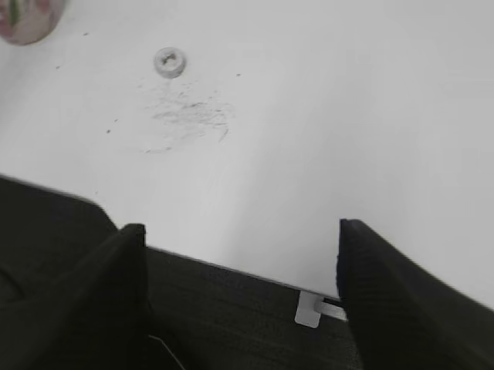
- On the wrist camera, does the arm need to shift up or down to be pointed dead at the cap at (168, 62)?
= up
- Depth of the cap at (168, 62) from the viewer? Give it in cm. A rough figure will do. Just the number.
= 38
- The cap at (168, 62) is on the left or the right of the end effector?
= left
